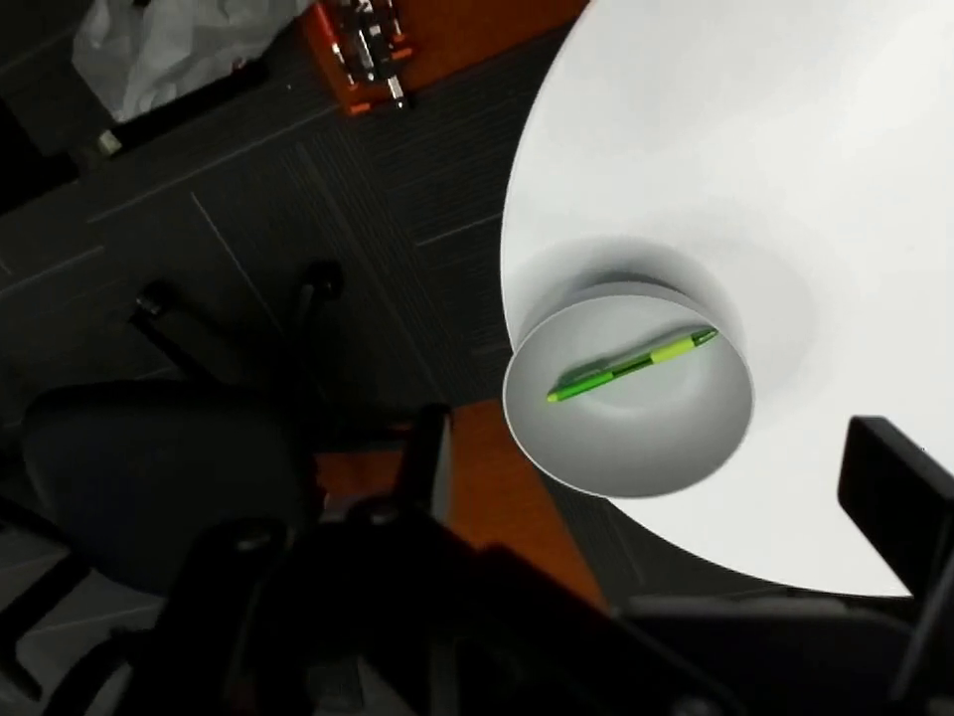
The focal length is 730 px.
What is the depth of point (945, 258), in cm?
47.8
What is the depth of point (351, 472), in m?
1.678
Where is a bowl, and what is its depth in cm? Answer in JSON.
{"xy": [641, 459], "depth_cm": 54.3}
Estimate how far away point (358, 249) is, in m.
1.382
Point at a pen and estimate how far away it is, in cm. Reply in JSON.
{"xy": [630, 366], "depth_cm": 52.9}
